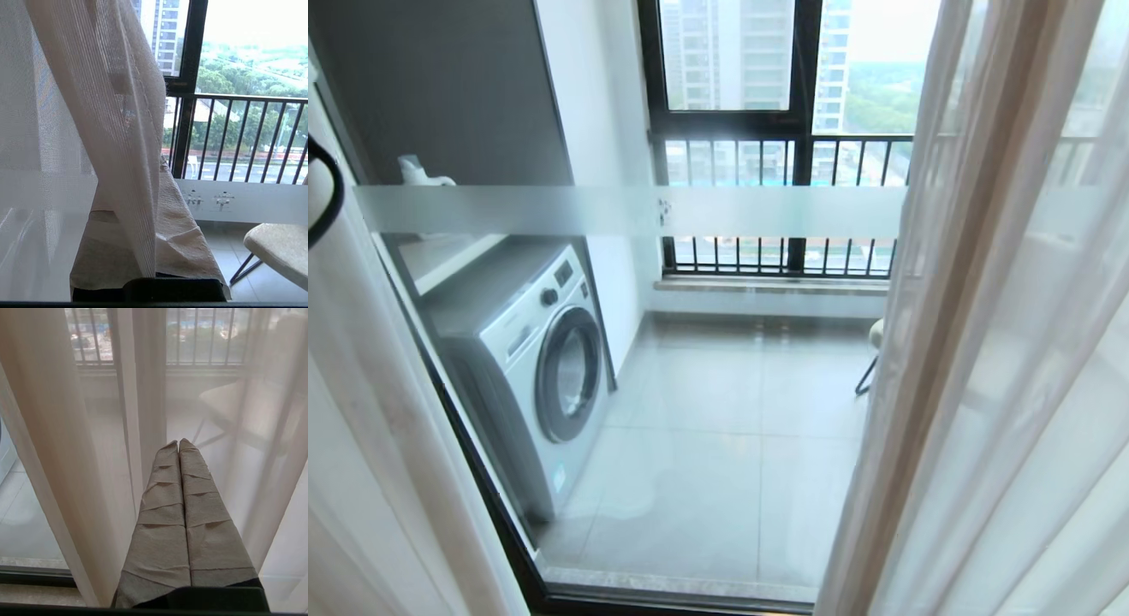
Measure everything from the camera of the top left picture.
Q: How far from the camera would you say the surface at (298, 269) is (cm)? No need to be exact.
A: 149 cm
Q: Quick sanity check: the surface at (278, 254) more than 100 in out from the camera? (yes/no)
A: no
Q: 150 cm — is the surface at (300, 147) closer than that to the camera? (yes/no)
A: no
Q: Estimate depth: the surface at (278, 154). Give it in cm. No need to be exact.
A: 209 cm
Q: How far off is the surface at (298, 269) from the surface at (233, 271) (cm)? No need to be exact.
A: 47 cm
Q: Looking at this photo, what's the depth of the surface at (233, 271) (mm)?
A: 1872 mm
